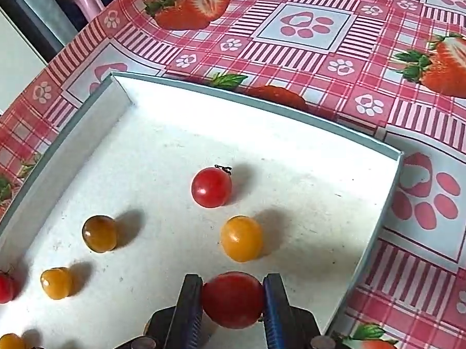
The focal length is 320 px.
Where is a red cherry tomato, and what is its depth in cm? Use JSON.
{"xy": [231, 296], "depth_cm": 11.1}
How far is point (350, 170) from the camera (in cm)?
15.3
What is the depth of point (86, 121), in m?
0.213
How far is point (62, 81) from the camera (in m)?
0.233
